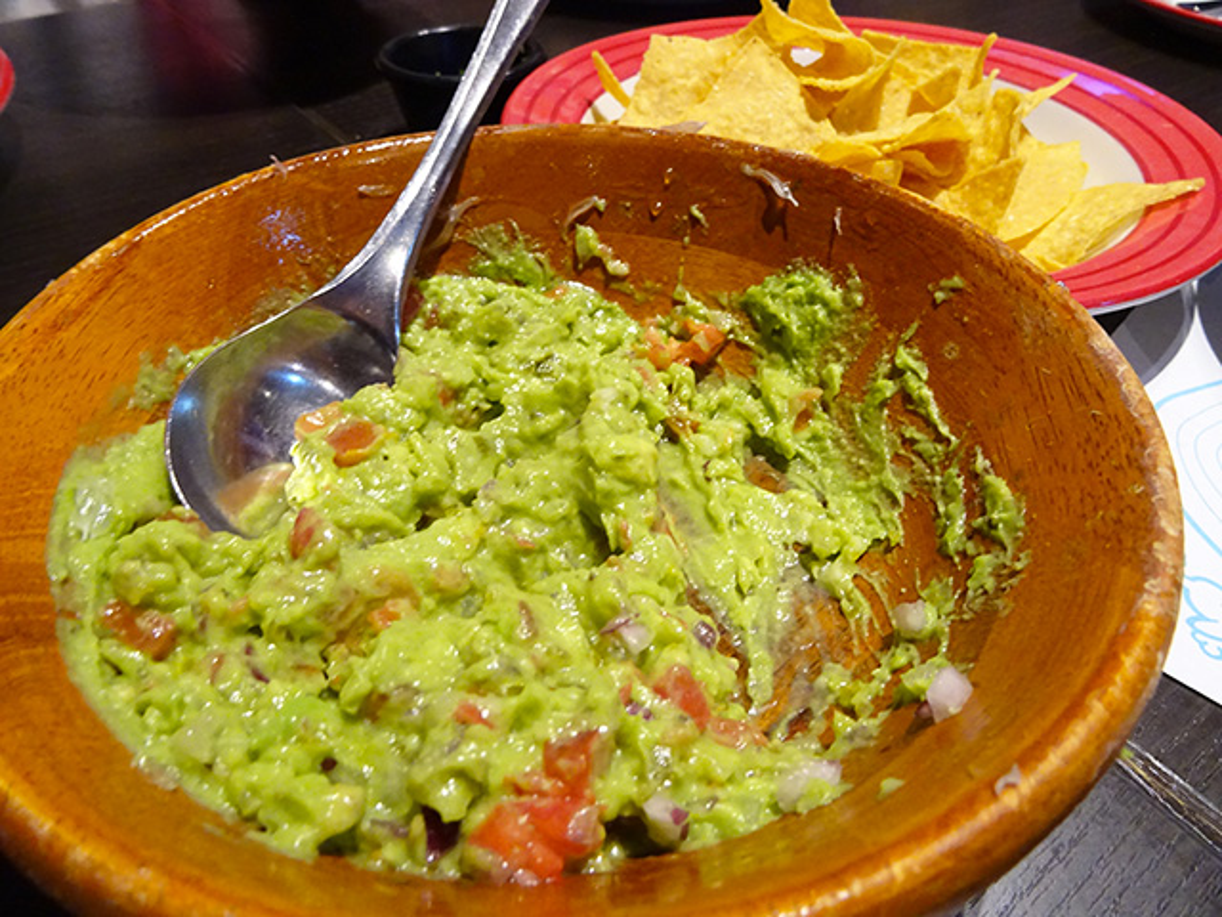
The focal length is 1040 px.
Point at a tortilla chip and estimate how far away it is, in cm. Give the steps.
Location: (1096, 220)
Opposite edges: (1028, 256), (1200, 178)
Size in pixels = √((1200 - 1028)² + (256 - 178)²) = 189 px
Physical size ≈ 5.6 cm
Distance from the camera = focal length · physical size / size in pixels = 1040 · 5.6 / 189 = 30.8 cm
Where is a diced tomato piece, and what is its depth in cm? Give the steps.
Location: (518, 841)
Opposite edges: (485, 818), (558, 874)
Size in pixels = √((558 - 485)² + (874 - 818)²) = 92 px
Physical size ≈ 1.5 cm
Distance from the camera = focal length · physical size / size in pixels = 1040 · 1.5 / 92 = 17.0 cm
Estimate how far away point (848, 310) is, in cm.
25.3
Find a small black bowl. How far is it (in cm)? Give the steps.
Location: (442, 71)
Opposite edges: (382, 75), (545, 58)
Size in pixels = √((545 - 382)² + (75 - 58)²) = 164 px
Physical size ≈ 5.8 cm
Distance from the camera = focal length · physical size / size in pixels = 1040 · 5.8 / 164 = 36.8 cm
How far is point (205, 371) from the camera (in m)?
0.231
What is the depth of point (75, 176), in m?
0.375
